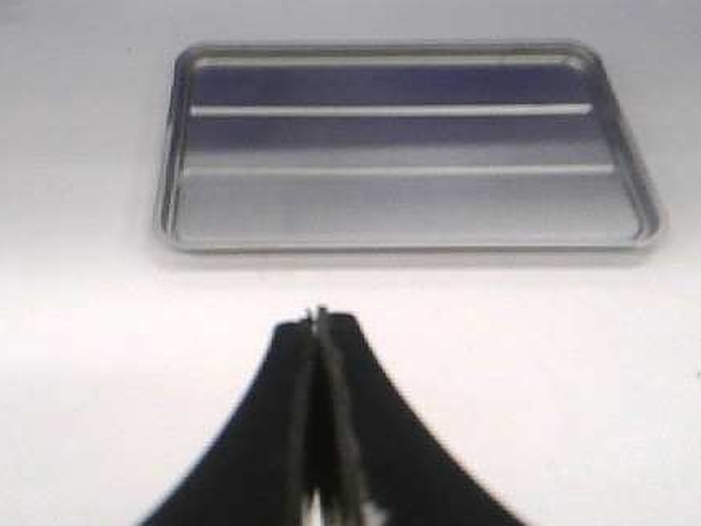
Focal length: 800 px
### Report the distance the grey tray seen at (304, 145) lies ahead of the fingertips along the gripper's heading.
29.2 centimetres

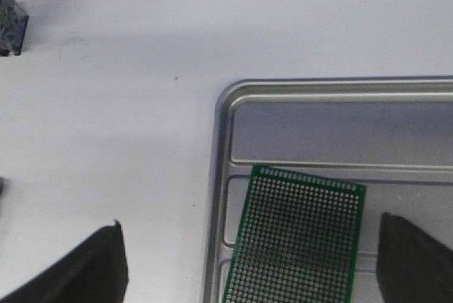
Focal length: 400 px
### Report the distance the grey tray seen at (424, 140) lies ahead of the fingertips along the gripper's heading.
10.4 centimetres

